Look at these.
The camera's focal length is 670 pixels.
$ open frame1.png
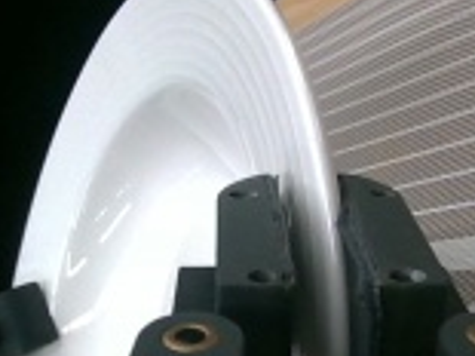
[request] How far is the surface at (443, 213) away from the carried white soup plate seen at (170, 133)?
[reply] 0.09 m
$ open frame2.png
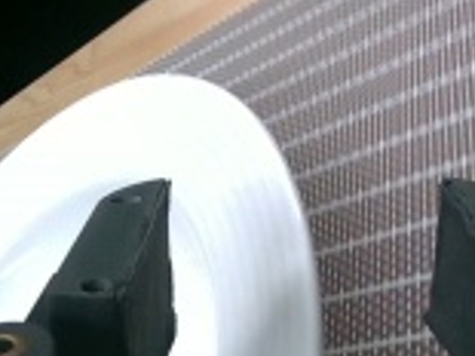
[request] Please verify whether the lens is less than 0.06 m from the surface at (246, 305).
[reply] nope
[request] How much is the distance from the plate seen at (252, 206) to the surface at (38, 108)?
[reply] 0.25 m
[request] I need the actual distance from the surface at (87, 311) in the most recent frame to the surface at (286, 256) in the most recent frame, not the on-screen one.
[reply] 0.05 m
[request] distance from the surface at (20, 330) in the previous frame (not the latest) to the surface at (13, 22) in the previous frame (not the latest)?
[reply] 1.10 m
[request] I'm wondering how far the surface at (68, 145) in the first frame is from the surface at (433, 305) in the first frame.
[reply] 0.20 m
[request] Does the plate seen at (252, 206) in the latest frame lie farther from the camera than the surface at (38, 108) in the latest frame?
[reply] nope
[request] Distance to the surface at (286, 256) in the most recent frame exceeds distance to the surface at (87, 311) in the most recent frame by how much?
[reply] 0.04 m
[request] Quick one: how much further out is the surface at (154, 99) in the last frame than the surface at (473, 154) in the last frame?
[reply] 0.03 m
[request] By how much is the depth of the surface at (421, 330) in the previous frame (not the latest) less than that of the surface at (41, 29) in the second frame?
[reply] 1.30 m
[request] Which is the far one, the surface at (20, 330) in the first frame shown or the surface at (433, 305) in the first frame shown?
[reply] the surface at (20, 330) in the first frame shown
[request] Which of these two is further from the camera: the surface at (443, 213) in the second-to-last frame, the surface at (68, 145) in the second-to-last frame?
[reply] the surface at (68, 145) in the second-to-last frame
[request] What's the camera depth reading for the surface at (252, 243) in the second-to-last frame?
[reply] 0.09 m
